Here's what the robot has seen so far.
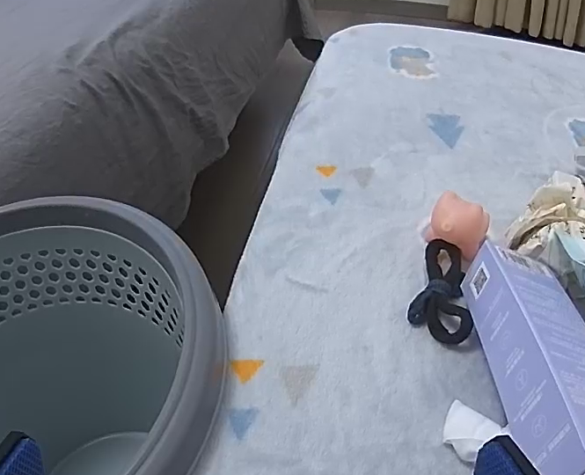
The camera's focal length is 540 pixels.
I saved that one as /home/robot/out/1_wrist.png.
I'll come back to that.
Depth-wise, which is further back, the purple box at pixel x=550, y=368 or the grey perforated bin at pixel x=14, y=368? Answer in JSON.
{"result": "grey perforated bin"}
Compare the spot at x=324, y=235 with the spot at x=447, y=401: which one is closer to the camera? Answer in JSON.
{"result": "spot at x=447, y=401"}
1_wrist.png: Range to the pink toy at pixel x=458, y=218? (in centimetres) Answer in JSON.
{"result_cm": 29.3}
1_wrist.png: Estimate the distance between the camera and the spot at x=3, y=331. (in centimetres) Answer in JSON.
{"result_cm": 37.5}
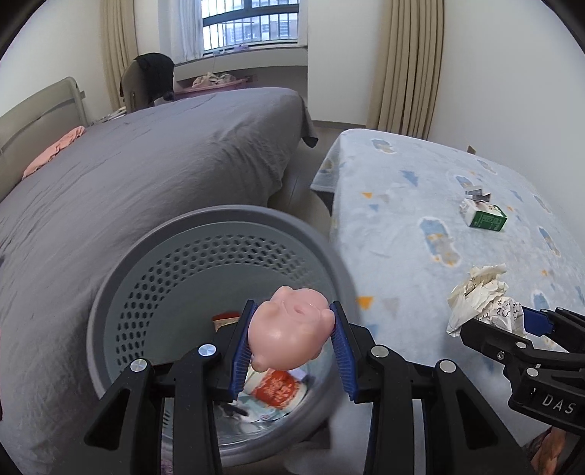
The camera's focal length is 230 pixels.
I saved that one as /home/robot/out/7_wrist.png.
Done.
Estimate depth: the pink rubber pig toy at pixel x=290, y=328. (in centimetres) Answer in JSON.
{"result_cm": 8.5}
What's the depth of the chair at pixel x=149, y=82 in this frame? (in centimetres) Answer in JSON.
{"result_cm": 127.9}
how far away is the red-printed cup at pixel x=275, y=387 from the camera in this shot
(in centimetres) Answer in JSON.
{"result_cm": 25.9}
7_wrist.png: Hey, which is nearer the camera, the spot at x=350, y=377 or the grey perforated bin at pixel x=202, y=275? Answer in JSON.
{"result": "spot at x=350, y=377"}
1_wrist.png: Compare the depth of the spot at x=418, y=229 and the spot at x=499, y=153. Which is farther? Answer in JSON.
{"result": "spot at x=499, y=153"}
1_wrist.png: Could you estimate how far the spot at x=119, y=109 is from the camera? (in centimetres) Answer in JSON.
{"result_cm": 58.2}
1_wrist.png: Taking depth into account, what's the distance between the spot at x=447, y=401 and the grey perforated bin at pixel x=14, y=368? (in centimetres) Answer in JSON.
{"result_cm": 33.7}
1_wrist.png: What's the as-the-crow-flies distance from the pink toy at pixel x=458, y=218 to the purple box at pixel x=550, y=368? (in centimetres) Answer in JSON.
{"result_cm": 12.9}
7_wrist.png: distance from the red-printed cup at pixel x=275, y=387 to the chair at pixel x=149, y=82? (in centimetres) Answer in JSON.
{"result_cm": 208.8}
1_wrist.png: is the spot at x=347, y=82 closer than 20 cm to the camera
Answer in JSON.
{"result": false}
